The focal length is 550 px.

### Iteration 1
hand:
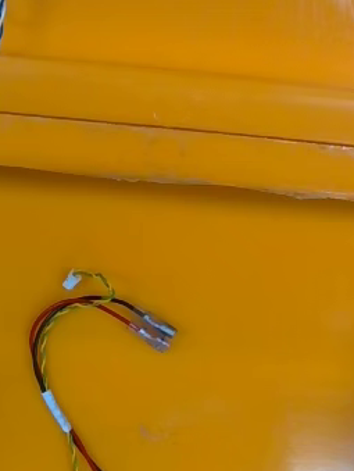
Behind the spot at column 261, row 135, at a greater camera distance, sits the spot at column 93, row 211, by 0.067 m.

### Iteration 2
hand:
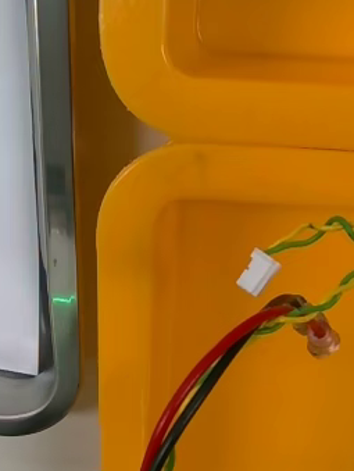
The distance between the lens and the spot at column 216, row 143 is 0.145 m.
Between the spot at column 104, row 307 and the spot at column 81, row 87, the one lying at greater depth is the spot at column 81, row 87.

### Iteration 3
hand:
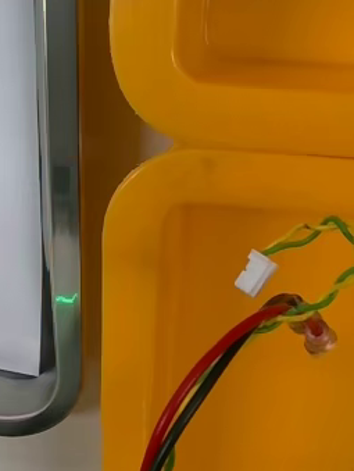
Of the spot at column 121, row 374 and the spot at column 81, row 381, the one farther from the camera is the spot at column 81, row 381.
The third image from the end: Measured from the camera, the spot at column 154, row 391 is 0.255 m away.

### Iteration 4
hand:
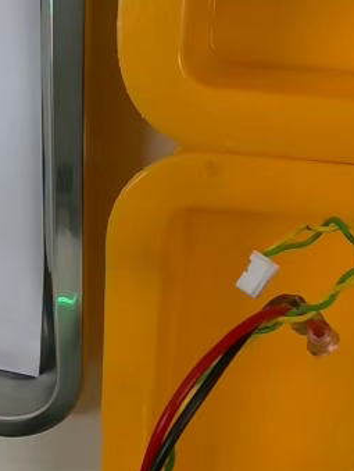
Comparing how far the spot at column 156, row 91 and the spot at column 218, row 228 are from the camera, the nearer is the spot at column 156, row 91.

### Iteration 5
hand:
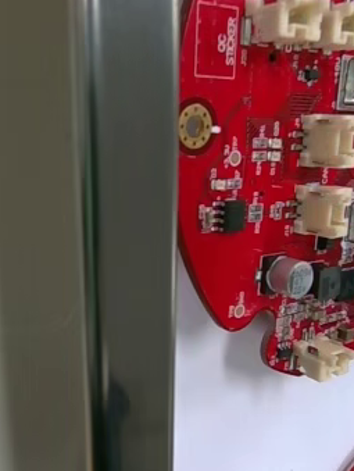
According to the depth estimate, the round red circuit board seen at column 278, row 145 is 0.102 m from the camera.
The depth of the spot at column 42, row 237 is 0.093 m.
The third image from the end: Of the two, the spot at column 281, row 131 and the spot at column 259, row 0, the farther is the spot at column 259, row 0.
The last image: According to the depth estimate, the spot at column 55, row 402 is 0.099 m from the camera.
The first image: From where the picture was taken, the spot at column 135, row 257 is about 0.242 m away.
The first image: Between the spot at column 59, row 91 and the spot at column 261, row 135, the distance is 0.061 m.
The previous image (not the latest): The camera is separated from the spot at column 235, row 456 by 0.253 m.
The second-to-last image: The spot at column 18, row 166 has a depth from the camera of 0.217 m.
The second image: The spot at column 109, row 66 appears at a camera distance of 0.141 m.
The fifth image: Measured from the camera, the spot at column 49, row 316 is 0.096 m away.
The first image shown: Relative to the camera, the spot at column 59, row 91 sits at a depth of 0.163 m.
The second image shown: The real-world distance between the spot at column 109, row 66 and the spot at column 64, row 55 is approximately 0.041 m.
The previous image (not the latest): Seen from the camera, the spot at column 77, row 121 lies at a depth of 0.182 m.
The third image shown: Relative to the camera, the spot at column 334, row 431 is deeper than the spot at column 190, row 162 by 0.098 m.
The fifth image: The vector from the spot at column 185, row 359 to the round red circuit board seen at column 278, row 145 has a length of 0.045 m.
